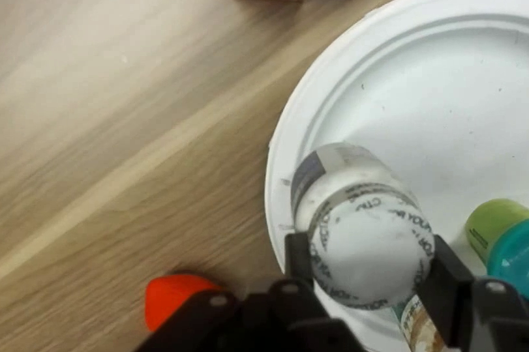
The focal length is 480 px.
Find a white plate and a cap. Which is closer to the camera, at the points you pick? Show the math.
White plate: pixel (490, 112), depth: about 26.5 cm
Cap: pixel (371, 247), depth: about 15.0 cm
Depths: 15.0 < 26.5
Closer to the camera: cap
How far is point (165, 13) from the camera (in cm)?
25.1
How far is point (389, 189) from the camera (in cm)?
15.4
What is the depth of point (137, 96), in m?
0.264
